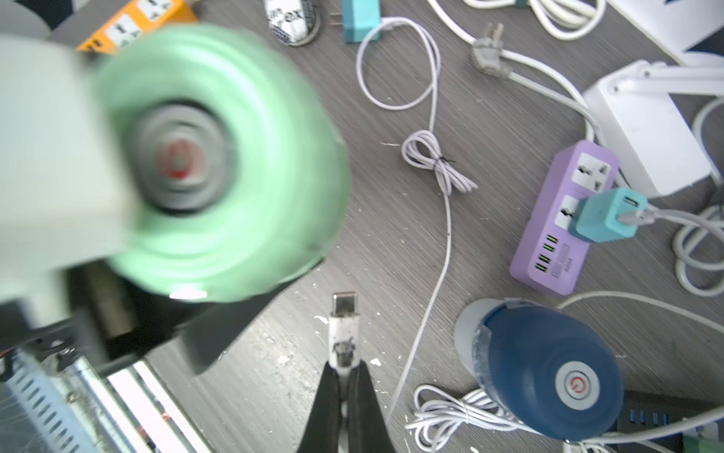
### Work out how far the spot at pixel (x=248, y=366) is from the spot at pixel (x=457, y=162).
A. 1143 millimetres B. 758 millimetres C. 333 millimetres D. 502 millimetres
C.

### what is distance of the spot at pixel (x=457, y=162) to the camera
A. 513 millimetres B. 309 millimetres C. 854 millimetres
B.

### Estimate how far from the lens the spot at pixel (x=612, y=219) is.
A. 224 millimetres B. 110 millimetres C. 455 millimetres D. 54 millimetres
A.

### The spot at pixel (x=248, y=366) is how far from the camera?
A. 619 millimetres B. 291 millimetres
B.

